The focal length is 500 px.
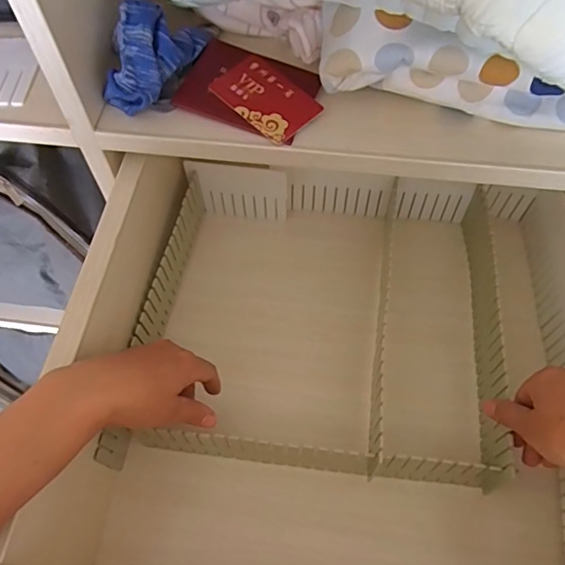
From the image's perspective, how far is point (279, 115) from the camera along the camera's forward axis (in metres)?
0.41

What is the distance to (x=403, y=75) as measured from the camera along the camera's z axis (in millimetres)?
383

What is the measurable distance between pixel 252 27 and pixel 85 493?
0.45 metres

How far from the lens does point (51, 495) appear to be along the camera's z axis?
426mm

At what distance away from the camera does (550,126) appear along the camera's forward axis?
39.1 cm

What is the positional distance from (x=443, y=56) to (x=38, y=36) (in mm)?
278

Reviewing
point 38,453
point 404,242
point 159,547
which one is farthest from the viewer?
point 404,242

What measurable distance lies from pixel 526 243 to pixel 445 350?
0.16 meters

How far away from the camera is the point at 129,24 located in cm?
38.6

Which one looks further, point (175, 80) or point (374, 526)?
point (374, 526)

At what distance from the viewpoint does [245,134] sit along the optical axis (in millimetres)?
399

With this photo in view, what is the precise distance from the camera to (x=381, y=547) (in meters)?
0.50

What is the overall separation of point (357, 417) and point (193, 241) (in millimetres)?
272

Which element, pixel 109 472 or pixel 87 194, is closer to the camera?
pixel 109 472

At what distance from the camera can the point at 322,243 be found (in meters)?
0.60

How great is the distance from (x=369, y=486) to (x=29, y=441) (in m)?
0.35

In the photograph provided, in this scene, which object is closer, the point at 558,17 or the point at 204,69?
the point at 558,17

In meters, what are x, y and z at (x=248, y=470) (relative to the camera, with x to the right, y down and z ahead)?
(-0.036, 0.197, 0.525)

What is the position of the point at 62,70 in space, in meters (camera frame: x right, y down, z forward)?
(-0.158, -0.152, 0.358)

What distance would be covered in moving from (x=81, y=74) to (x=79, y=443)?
0.27 metres

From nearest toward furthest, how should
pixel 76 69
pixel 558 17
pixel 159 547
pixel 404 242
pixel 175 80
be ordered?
1. pixel 558 17
2. pixel 76 69
3. pixel 175 80
4. pixel 159 547
5. pixel 404 242

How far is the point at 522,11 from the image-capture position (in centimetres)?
24.2

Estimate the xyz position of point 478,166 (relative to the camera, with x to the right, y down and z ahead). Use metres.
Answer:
(0.150, -0.089, 0.389)
